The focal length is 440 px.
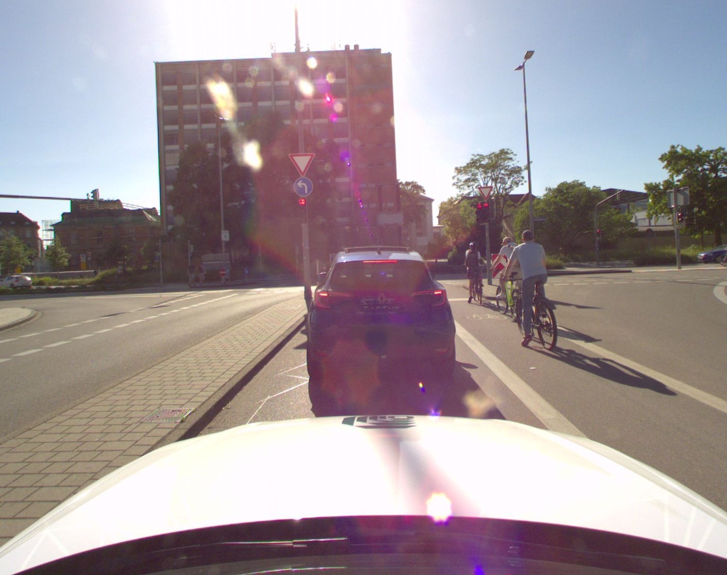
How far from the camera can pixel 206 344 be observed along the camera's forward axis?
7.08m

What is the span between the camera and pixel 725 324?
8.40m

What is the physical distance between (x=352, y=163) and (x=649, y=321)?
73567mm

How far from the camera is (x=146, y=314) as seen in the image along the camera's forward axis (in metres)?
13.5

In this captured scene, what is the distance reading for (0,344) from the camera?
30.3ft

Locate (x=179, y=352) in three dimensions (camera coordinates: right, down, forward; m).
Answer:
(-2.69, 0.91, 6.56)

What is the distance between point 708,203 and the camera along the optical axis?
42272 mm

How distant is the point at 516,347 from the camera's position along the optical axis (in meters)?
6.93

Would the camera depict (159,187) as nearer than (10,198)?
No

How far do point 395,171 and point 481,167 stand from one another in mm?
15634

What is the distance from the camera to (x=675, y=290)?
13458 millimetres

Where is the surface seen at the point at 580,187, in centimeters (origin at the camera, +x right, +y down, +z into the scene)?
(2080, -947, 4113)

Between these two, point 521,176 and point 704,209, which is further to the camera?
point 521,176

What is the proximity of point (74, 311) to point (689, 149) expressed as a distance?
54348 mm

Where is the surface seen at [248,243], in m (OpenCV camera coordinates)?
(-13.44, -5.16, 51.15)

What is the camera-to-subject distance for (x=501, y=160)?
66.9m

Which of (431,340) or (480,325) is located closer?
(431,340)

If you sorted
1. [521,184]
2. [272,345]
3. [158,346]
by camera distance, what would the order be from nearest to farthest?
[272,345] < [158,346] < [521,184]

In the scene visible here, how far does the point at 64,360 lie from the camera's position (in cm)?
717

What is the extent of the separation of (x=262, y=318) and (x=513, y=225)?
44319mm

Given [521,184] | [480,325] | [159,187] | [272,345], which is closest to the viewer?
[272,345]

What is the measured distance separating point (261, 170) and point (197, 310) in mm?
39823

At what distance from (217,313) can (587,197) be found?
125 ft
